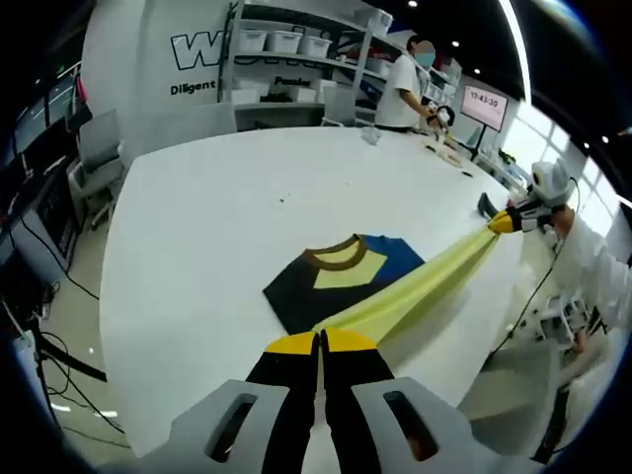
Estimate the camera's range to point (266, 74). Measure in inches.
roughly 76.7 inches
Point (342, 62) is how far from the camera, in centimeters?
roughly 170.7 centimeters
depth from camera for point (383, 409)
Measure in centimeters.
roughly 4.5 centimeters
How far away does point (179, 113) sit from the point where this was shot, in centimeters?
roughly 68.4 centimeters
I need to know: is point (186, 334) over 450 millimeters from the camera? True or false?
false
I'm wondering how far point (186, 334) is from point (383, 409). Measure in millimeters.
roughly 315 millimeters
